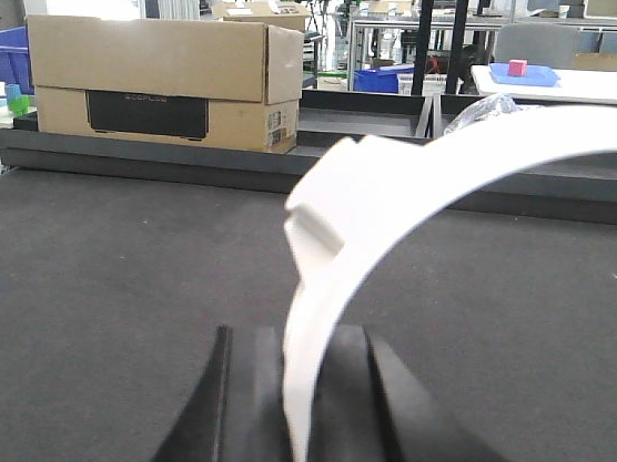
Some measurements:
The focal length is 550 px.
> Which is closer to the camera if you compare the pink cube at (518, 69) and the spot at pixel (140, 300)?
the spot at pixel (140, 300)
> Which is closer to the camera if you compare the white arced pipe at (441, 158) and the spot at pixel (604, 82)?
the white arced pipe at (441, 158)
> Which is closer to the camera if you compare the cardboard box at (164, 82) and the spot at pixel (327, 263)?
the spot at pixel (327, 263)
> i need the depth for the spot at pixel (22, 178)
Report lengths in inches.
41.4in
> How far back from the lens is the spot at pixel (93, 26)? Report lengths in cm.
96.6cm
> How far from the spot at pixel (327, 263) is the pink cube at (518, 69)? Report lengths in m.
2.213m
